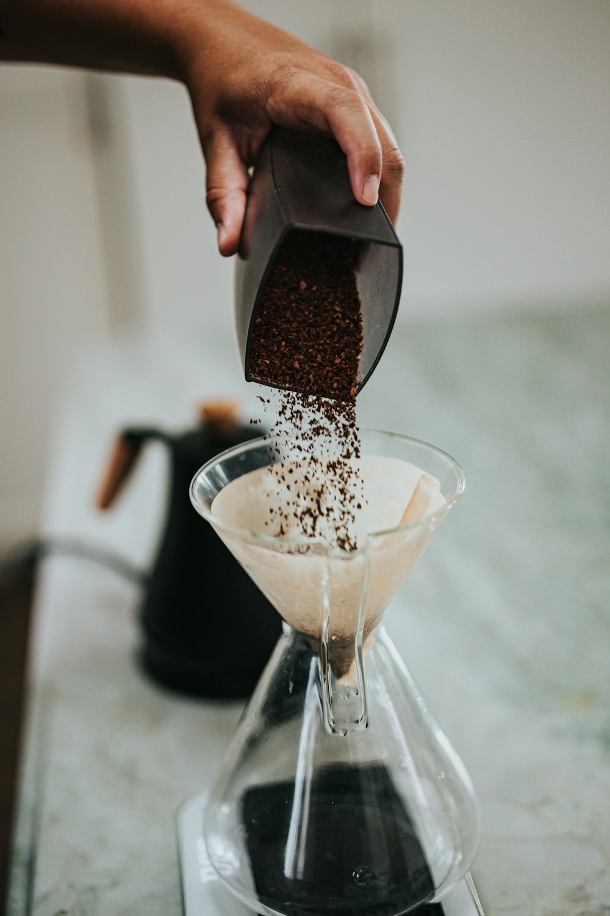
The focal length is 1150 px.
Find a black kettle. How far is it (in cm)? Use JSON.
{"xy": [196, 571], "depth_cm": 76.2}
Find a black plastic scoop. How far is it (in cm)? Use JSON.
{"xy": [313, 209], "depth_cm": 53.0}
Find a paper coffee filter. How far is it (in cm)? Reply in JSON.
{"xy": [330, 571], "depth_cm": 52.1}
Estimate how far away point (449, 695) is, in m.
0.765
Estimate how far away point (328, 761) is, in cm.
57.0
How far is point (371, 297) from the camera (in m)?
0.578
